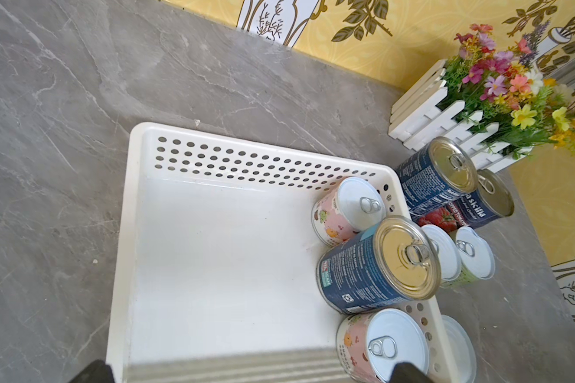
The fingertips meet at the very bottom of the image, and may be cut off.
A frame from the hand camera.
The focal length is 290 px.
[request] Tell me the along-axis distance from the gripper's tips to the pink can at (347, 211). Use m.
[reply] Still 0.267 m.
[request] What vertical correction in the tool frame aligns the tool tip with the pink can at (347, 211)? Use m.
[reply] It's 0.076 m down in the gripper's frame.
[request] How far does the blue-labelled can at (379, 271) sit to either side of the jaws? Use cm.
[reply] For the blue-labelled can at (379, 271): 13.3 cm right.
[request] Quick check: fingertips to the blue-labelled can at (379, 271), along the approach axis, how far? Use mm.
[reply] Still 173 mm.
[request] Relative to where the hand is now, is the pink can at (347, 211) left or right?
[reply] Right!
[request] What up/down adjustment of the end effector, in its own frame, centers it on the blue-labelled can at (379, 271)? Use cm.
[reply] It's 9.1 cm down.
